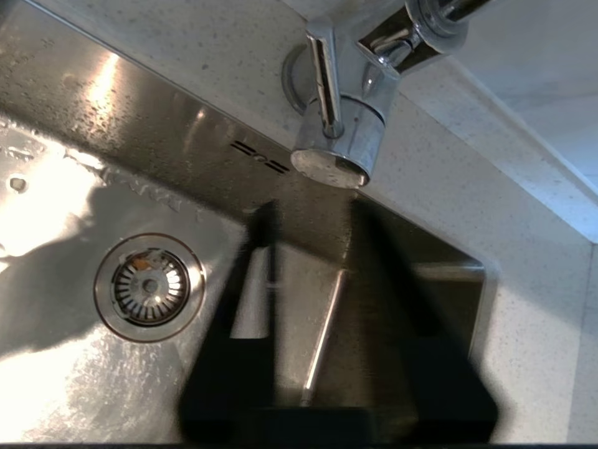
(1) depth check: point 573,133 vs the faucet at 344,135, which is farther
Solution: point 573,133
(2) I wonder if point 591,394 is further away from the camera than point 32,98.
Solution: yes
(3) How far does point 541,262 lie from the point of view of this shot?
Solution: approx. 43.0 centimeters
(4) Is point 195,196 in front of point 37,132, as seen from the camera?
Solution: no
(5) Give me the range from the camera to point 543,298.
Solution: approx. 42.8 centimeters
